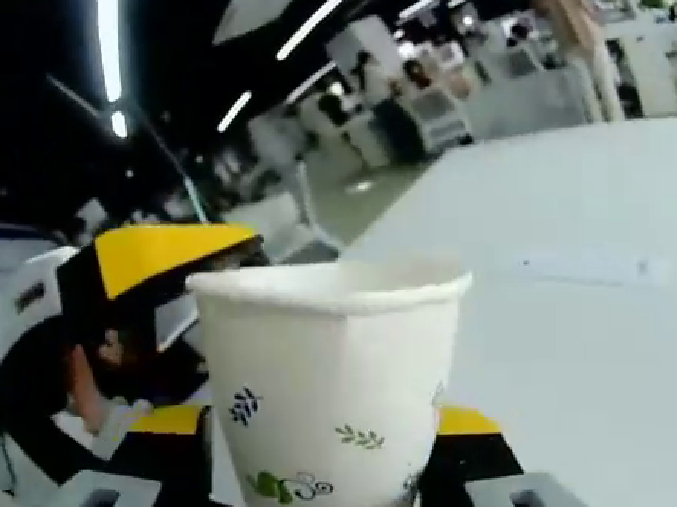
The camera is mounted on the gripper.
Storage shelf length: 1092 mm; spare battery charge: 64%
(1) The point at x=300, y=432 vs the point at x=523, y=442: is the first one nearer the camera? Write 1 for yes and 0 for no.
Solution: 1
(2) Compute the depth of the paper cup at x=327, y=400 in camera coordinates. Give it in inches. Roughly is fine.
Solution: 2 inches
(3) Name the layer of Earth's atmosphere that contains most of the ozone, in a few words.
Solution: The stratosphere
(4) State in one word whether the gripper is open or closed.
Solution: Open
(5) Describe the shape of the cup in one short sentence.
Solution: It is a tapered cylinder that is wider at the rim than at the bottom, with a slightly squashed rim.
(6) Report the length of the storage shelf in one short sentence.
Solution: The storage shelf is 1092 mm long.
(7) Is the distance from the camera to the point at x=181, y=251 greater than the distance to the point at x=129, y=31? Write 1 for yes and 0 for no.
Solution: 0
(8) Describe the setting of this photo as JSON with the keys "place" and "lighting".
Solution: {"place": "large indoor workspace", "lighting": "long bright ceiling lights"}
